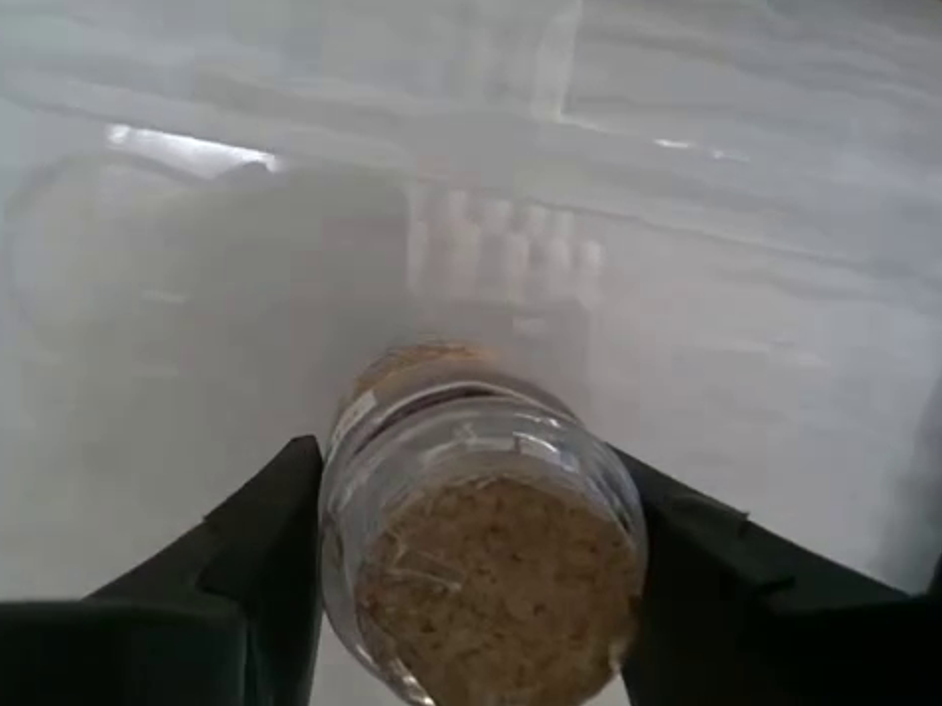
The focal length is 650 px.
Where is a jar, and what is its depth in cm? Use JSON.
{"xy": [468, 454], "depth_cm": 7.5}
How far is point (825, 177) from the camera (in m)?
0.132
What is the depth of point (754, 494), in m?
0.144
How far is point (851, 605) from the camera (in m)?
0.056
